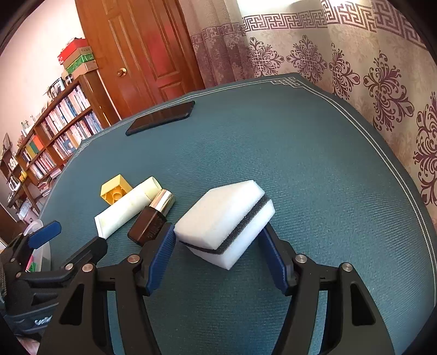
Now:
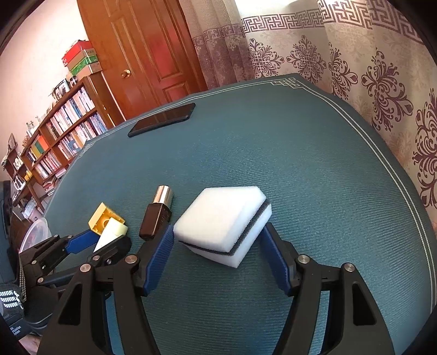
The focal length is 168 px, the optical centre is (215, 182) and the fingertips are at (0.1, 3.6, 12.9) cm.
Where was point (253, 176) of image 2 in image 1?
[261, 175]
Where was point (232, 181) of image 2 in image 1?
[239, 180]
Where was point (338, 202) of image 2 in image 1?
[341, 201]
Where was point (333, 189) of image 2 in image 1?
[337, 188]
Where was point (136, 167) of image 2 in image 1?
[136, 166]
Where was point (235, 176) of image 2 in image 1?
[243, 174]
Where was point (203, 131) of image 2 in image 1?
[205, 129]
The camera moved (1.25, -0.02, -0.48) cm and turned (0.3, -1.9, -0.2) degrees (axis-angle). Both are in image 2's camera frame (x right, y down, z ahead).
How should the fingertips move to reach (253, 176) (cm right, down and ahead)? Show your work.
In image 1: (261, 175)
Lens distortion: small
With the camera's turn undone = (261, 175) rotated by (-0.3, 1.9, 0.2) degrees = (267, 176)
Disparity in x = 267 − 253 = 14 px
Pixels from centre = 267 − 215 = 52 px
Depth = (focal length × move right − pixels from centre × move ahead) / disparity = (168 × 1.25 − 52 × (-0.48)) / 14 = (210 − (-24.96)) / 14 = 234.96 / 14 = 16.8 cm
Right of the camera = (x − centre x) × depth / focal length = (253 − 215) × 16.8 / 168 = 3.8 cm
Down from the camera = (y − centre y) × depth / focal length = (176 − 182) × 16.8 / 168 = -0.6 cm
Offset = (right, down, depth) − fingertips = (3.8, -0.6, 16.8) − (0.1, 3.6, 12.9) = (3.7, -4.2, 3.9) cm
Would closing now pinch that exact spot? no
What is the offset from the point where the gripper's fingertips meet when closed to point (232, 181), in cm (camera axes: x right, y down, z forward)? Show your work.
In image 1: (239, 180)
Lens distortion: small
With the camera's turn undone = (239, 180) rotated by (-0.3, 1.9, 0.2) degrees = (245, 181)
Disparity in x = 245 − 232 = 13 px
Pixels from centre = 245 − 215 = 30 px
Depth = (focal length × move right − pixels from centre × move ahead) / disparity = (168 × 1.25 − 30 × (-0.48)) / 13 = (210 − (-14.4)) / 13 = 224.4 / 13 = 17.3 cm
Right of the camera = (x − centre x) × depth / focal length = (232 − 215) × 17.3 / 168 = 1.8 cm
Down from the camera = (y − centre y) × depth / focal length = (181 − 182) × 17.3 / 168 = -0.1 cm
Offset = (right, down, depth) − fingertips = (1.8, -0.1, 17.3) − (0.1, 3.6, 12.9) = (1.7, -3.7, 4.4) cm
Would closing now pinch that exact spot? no
